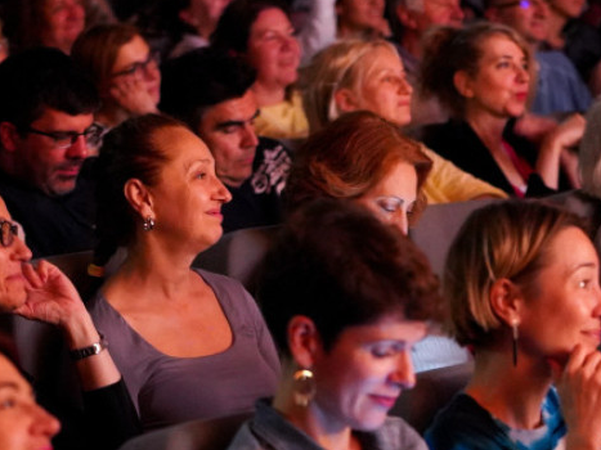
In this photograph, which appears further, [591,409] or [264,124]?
[264,124]

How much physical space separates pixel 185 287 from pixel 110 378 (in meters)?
0.75

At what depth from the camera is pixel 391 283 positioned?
4220 millimetres

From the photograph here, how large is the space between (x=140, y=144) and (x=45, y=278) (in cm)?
60

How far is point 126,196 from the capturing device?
640 centimetres

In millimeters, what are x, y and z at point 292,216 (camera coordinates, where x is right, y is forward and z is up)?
(-10, 4374, 11)

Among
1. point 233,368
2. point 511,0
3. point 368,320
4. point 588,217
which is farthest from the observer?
point 511,0

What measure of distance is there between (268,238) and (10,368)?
336 centimetres

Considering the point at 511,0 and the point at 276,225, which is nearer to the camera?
the point at 276,225

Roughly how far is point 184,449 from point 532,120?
6.49 meters

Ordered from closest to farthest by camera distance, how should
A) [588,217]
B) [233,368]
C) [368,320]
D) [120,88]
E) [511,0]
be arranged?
1. [368,320]
2. [233,368]
3. [588,217]
4. [120,88]
5. [511,0]

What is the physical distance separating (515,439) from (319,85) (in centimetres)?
493

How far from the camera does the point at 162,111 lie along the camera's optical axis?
8.90 metres

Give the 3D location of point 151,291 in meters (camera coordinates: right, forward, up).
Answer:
(-0.29, 6.30, -0.13)

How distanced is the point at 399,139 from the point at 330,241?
2.53 m

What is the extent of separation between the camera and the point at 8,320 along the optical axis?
229 inches

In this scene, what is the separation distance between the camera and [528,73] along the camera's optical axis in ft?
33.3

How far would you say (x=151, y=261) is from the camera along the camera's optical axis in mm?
6329

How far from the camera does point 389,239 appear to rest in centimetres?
429

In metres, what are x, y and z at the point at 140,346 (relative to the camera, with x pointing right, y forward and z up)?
(-0.30, 6.05, -0.23)

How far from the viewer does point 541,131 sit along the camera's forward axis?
10720mm

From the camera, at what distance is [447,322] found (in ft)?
16.7

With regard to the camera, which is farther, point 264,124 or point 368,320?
point 264,124
